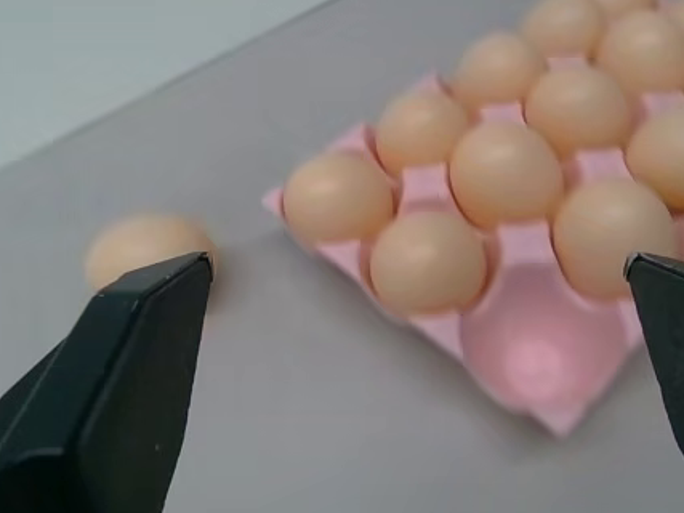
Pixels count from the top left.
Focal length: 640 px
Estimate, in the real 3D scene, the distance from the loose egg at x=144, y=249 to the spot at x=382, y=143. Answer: 9 cm
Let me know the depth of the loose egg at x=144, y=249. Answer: 22 cm
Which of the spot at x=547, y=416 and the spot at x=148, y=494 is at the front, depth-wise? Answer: the spot at x=148, y=494
